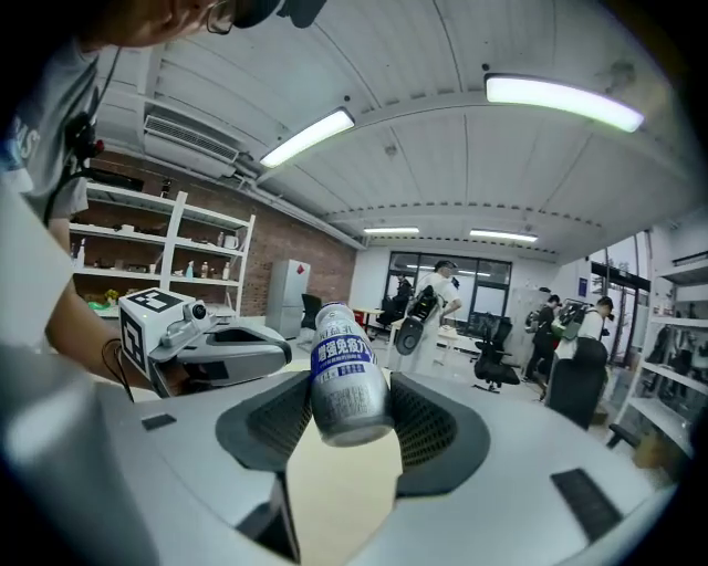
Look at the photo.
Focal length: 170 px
<question>Can you tell me whether the spot at (370, 276) or the spot at (232, 211) is closer to the camera?</question>
<answer>The spot at (232, 211)</answer>
<question>How far does the spot at (306, 308) lie from the point of view of this shot?</question>
<answer>292 centimeters</answer>
<question>Who's farther from the camera here, the spot at (258, 195) or the spot at (320, 247)?</question>
<answer>The spot at (320, 247)</answer>
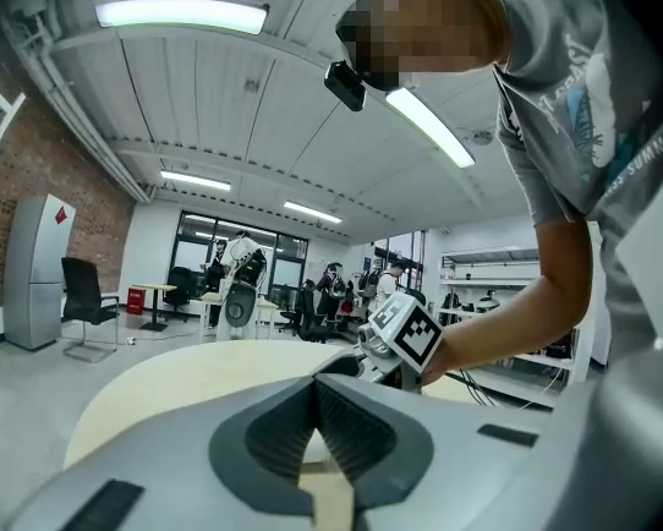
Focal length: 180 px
<question>Can you tell me whether the spot at (407, 222) or the spot at (273, 179) is closer to the camera?</question>
<answer>The spot at (273, 179)</answer>
<question>How far does the spot at (321, 142) lie from the point of view of this shot?</question>
<answer>227 centimeters</answer>
<question>Who's farther from the camera here, the spot at (245, 213) or the spot at (445, 175)?</question>
<answer>The spot at (245, 213)</answer>
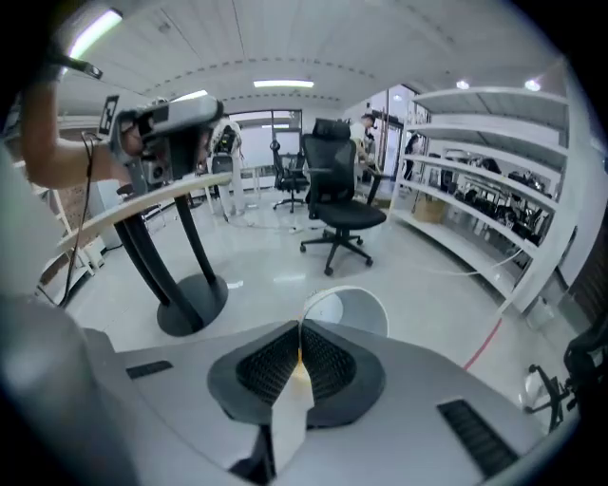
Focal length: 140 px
<question>Can you tell me whether the spot at (203, 210) or the spot at (252, 303) is closer to the camera?</question>
<answer>The spot at (252, 303)</answer>
<question>How far does the spot at (370, 214) lie from the point of view of this shot?</question>
<answer>101 centimeters</answer>
<question>Who's farther from the camera here, the spot at (276, 144) or the spot at (322, 198)?</question>
<answer>The spot at (276, 144)</answer>
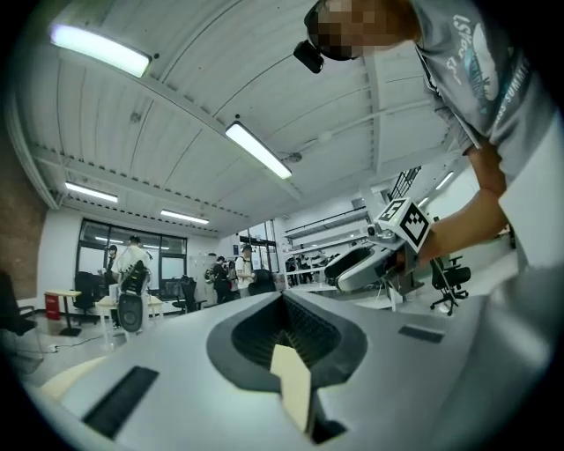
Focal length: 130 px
<question>Can you tell me whether the spot at (205, 180) or the spot at (351, 116) is closer to the camera?</question>
<answer>The spot at (351, 116)</answer>
<question>How far does the spot at (179, 160) lie from the point of view of this shot?</question>
<answer>180 centimeters</answer>
<question>Who's farther from the camera here, the spot at (271, 277) or the spot at (259, 188)?</question>
<answer>The spot at (259, 188)</answer>
